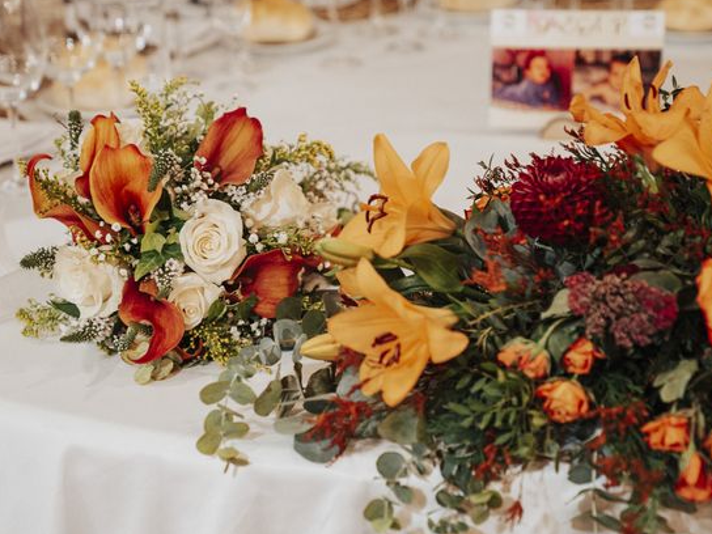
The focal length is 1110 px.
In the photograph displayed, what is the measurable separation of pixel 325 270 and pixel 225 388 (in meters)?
0.23

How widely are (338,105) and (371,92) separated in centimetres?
10

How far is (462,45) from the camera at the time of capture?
7.70ft

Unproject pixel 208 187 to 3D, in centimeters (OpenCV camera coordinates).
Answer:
(-15, -8, 112)

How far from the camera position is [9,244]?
1.44 m

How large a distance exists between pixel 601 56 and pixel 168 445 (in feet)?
3.42

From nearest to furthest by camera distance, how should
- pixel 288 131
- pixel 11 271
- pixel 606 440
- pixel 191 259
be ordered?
pixel 606 440, pixel 191 259, pixel 11 271, pixel 288 131

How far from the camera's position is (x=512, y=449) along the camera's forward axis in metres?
0.89

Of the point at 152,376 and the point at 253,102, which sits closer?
the point at 152,376

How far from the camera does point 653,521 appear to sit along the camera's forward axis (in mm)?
845

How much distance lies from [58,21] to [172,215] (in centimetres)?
118

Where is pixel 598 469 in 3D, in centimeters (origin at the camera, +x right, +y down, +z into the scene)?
(19, 16, 86)

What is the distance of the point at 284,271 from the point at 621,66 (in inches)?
33.0

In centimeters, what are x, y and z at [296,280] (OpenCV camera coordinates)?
(-6, 1, 114)

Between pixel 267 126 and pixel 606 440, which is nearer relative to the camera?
pixel 606 440

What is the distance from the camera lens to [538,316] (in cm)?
95

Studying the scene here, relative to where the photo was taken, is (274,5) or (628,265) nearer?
(628,265)

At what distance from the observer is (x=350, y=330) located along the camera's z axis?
2.97 ft

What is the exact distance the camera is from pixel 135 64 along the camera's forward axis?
2069mm

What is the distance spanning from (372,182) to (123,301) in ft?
1.95

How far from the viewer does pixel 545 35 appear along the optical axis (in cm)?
174

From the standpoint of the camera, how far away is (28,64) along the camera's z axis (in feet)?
5.30

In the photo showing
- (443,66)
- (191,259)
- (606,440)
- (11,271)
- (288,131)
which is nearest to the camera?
(606,440)
